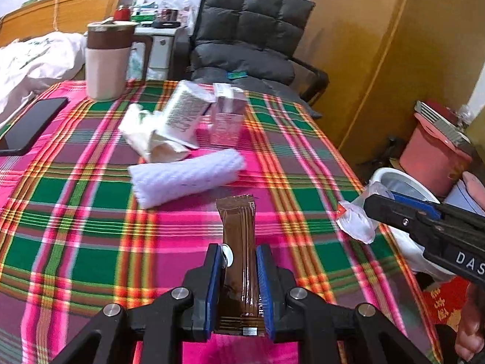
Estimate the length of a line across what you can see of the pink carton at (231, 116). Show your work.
True size ≈ 3.9 cm
Endpoints: (210, 113), (243, 118)
Size in the image = √((243 − 210)² + (118 − 113)²) = 33 px
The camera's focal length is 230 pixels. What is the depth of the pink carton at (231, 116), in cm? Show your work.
Distance from the camera = focal length × true size / size in the image = 230 × 3.9 / 33 = 27.2 cm
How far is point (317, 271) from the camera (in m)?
0.18
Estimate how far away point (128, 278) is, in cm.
13.9
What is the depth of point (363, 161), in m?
0.73
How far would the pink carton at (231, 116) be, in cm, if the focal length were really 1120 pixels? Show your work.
Distance from the camera = focal length × true size / size in the image = 1120 × 3.9 / 33 = 132.4 cm
